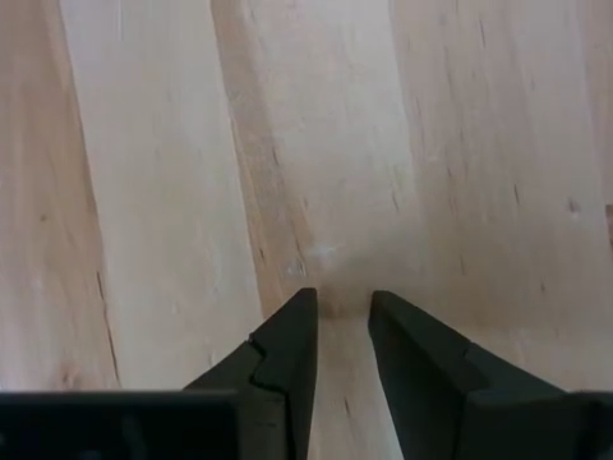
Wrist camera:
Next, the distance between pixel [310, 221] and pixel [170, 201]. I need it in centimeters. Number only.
3.7
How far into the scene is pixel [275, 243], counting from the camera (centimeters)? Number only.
10.4
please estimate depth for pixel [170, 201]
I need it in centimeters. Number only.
10.7
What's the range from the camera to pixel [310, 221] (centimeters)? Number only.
10.2
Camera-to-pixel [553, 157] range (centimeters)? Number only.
9.3
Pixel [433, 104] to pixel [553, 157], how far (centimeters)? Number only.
2.9
